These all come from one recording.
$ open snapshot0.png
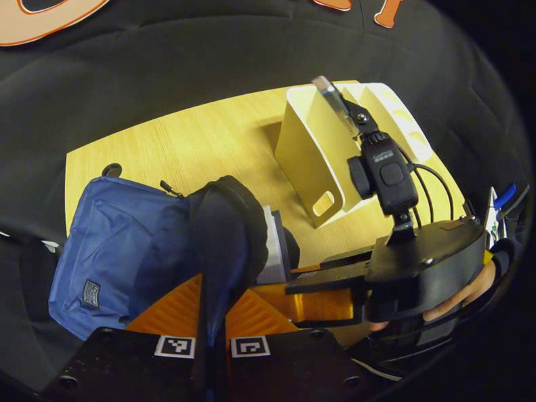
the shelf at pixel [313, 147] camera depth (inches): 11.7
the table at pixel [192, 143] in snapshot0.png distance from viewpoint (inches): 18.9
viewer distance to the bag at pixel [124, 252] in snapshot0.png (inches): 10.4
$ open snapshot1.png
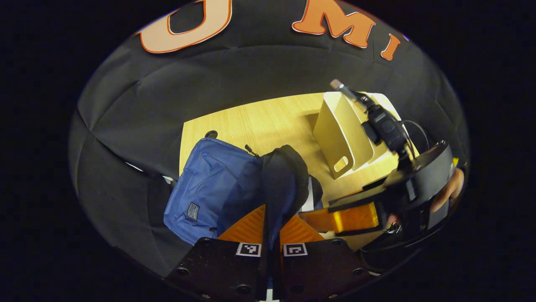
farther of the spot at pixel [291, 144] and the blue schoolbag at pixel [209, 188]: spot at pixel [291, 144]
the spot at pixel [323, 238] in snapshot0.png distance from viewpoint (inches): 17.1
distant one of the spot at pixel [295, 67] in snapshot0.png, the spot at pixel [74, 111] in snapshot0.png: spot at pixel [295, 67] in snapshot0.png
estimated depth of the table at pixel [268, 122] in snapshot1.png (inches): 20.4
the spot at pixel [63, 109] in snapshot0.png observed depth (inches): 10.5
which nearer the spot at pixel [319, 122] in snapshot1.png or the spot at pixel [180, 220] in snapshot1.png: spot at pixel [180, 220] in snapshot1.png
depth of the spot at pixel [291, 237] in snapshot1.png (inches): 3.2
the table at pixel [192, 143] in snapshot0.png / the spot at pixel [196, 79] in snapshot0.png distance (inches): 7.4
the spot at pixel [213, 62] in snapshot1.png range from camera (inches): 12.1
